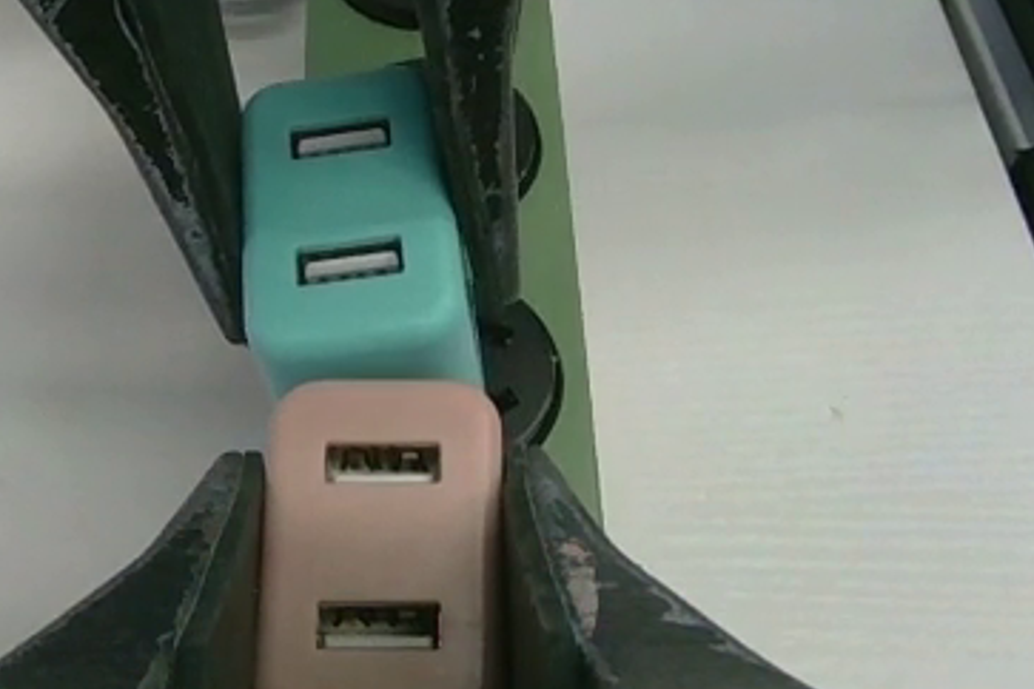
- If the camera wanted to lean toward the teal plug, which way would it lean, left or right?
[A] left
[B] right
- [A]
- Rotating the image by a half turn, which half holds the teal plug, left or right?
[A] right
[B] left
- [A]
